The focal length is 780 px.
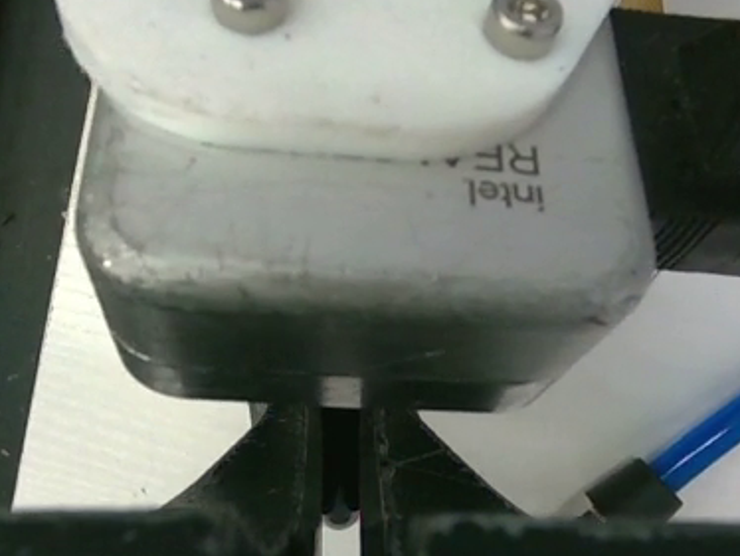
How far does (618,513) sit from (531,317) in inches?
8.03

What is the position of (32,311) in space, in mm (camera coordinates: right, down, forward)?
(-121, 12, 273)

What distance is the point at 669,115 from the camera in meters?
0.066

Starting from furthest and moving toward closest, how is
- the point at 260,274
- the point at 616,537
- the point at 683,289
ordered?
the point at 683,289 → the point at 260,274 → the point at 616,537

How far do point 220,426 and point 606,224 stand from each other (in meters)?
0.219

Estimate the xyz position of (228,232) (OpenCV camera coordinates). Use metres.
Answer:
(-0.010, -0.003, 0.055)

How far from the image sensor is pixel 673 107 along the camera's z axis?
0.066m

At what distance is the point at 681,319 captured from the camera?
0.818 ft

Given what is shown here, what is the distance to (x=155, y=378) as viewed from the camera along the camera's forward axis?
7.0 centimetres

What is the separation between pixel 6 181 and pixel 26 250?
0.082 ft

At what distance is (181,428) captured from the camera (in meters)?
0.260

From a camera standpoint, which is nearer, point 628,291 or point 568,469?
point 628,291

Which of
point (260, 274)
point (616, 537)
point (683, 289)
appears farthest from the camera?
point (683, 289)

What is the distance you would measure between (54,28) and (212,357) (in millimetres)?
234

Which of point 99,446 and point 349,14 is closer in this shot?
point 349,14

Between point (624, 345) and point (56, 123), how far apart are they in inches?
8.05

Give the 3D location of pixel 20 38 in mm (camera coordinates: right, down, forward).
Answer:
(-118, -81, 258)

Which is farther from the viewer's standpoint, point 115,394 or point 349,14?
point 115,394

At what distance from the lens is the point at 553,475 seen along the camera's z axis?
25.8 cm

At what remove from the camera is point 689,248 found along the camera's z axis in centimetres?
6.7

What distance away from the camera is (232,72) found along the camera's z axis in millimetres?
55

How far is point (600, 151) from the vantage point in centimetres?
6.1
